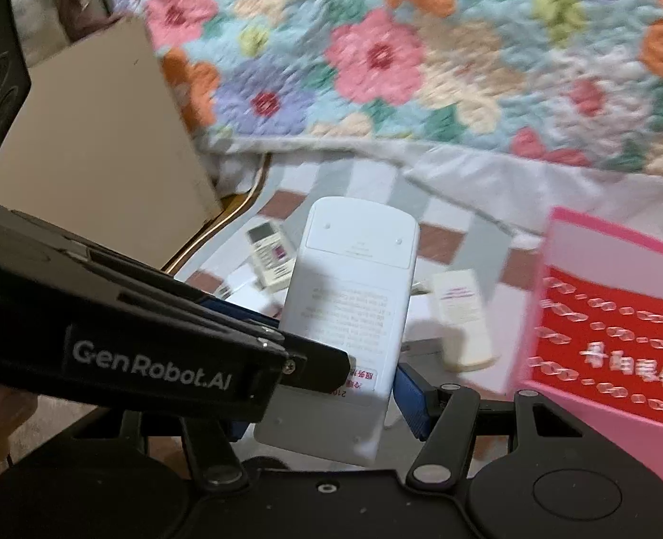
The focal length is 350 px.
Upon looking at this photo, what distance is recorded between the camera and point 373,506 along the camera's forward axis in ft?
0.155

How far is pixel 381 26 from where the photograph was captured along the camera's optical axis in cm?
42.1

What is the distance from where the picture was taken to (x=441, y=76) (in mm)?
407

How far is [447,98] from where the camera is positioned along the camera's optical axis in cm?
41.4

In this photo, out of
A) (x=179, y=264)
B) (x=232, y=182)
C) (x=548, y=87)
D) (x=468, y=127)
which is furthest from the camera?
(x=232, y=182)

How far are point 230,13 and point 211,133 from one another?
219mm

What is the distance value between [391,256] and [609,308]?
31.6cm

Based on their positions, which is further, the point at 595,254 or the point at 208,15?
the point at 208,15

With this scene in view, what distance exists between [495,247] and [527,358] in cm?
25.6

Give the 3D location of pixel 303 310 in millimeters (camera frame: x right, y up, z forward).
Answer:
(-11, -16, 141)

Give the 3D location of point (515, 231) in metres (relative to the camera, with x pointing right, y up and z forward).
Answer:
(0.246, 0.054, 0.427)

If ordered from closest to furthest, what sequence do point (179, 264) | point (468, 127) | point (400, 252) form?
point (400, 252) → point (468, 127) → point (179, 264)

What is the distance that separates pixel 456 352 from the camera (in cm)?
32.2

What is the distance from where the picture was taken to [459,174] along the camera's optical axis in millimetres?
448

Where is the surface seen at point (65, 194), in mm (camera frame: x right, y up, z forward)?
(-352, 105, 366)

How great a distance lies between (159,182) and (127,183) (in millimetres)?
59

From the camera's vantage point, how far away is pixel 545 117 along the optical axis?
12.71 inches

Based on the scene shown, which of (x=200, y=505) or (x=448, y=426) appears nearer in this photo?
(x=200, y=505)

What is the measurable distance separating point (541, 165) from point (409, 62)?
8.92 inches

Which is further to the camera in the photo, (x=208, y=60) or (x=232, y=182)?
(x=232, y=182)

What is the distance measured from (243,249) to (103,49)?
379 millimetres

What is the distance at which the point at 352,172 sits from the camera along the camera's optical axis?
56.1cm

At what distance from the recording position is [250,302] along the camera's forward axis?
1.330ft
